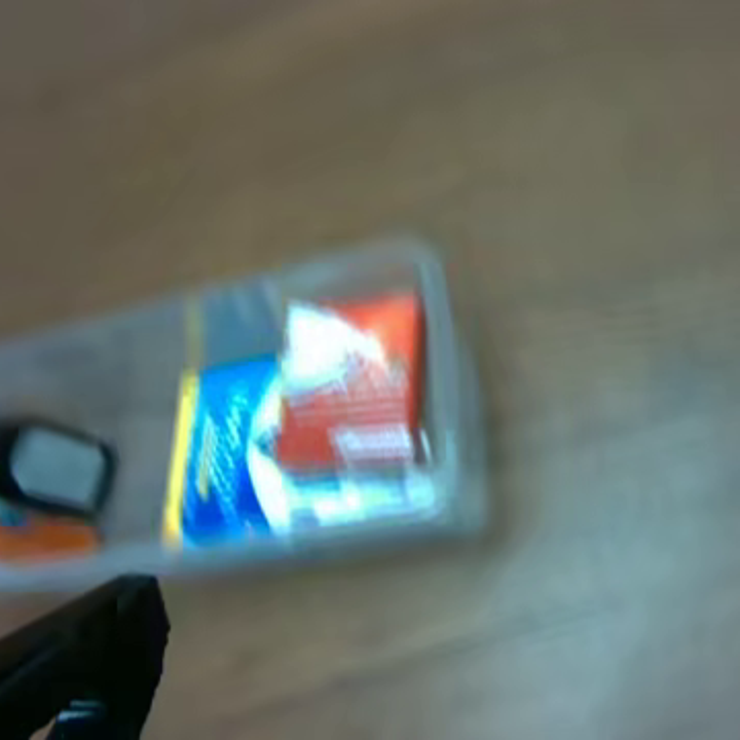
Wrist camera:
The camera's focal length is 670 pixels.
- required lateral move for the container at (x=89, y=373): left
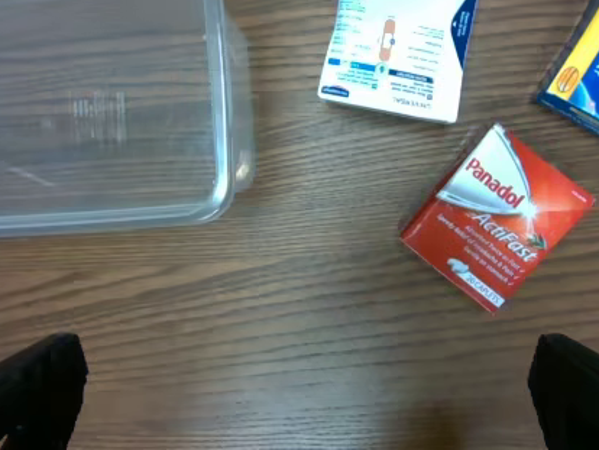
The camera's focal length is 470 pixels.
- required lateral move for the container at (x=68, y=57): left
